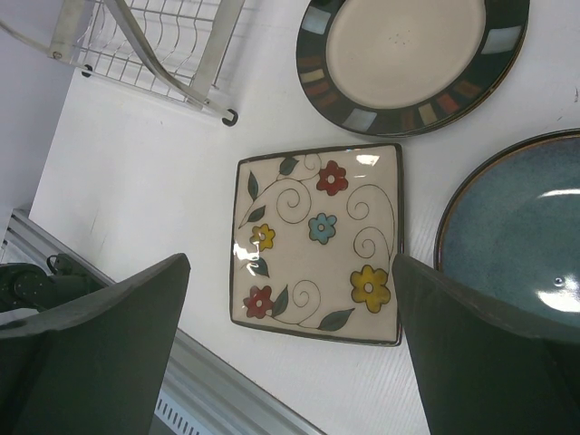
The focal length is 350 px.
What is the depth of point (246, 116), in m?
0.489
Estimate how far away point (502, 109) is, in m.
0.343
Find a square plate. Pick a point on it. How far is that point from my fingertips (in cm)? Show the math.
Where the fingertips would meet: pixel (287, 264), depth ≈ 14.9 cm
Square plate: pixel (317, 239), depth ≈ 41.7 cm
Ahead = object depth − fingertip depth = 41.7 − 14.9 = 26.8 cm
Right of the fingertips ≈ 3.2 cm
Down from the fingertips ≈ 0.3 cm
Straight-line distance = √(ahead² + right² + down²) = √(26.8² + 3.2² + 0.3²) = 27.0 cm
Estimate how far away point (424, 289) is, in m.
0.115
